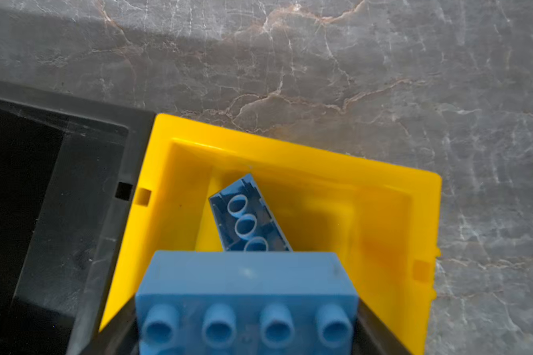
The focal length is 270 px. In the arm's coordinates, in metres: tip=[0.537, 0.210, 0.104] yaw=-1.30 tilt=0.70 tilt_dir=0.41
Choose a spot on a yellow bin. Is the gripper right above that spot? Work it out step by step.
Yellow bin: at (317, 197)
Spot straight below the gripper: (259, 260)
Offset right in the image: about 0.040 m
Offset up in the image: about 0.038 m
Image right, in the arm's axes = (cos(yaw), sin(yaw)) = (cos(-1.30), sin(-1.30)) = (0.267, -0.964)
Image up, in the arm's axes = (-sin(yaw), cos(yaw)) = (0.964, 0.267)
Move = offset right * image right + offset up * image up = 0.040 * (0.267, -0.964) + 0.038 * (0.964, 0.267) = (0.047, -0.028) m
Goal = tip + move = (0.537, 0.210) + (0.047, -0.028) = (0.584, 0.182) m
Distance to move = sqrt(0.047^2 + (-0.028)^2) = 0.055 m
Lined up (within 0.02 m)? 0.055 >= 0.02, so no
